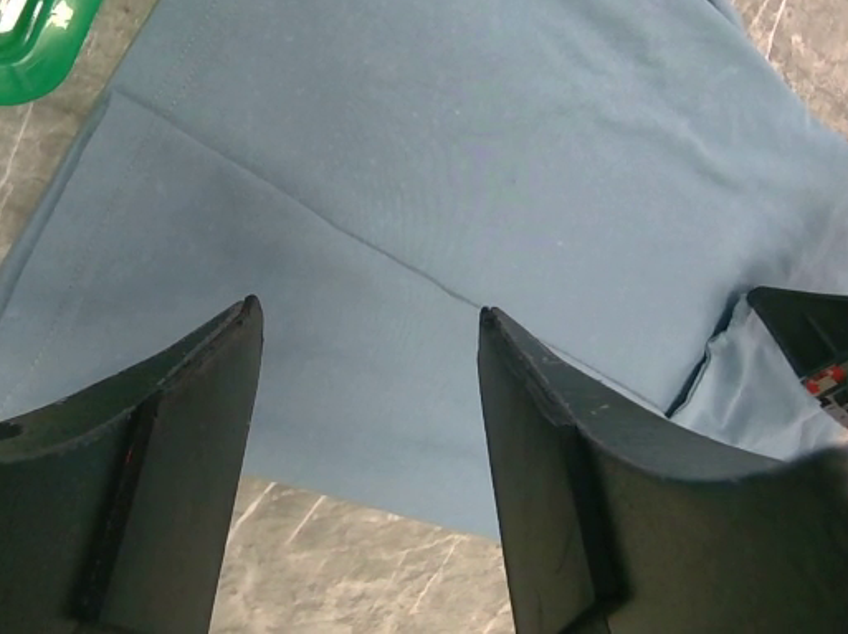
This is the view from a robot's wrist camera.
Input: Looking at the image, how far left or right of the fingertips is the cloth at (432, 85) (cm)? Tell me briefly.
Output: Looks like 2.1 cm to the right.
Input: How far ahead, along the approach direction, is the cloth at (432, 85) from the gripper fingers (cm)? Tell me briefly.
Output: The cloth at (432, 85): 16.4 cm.
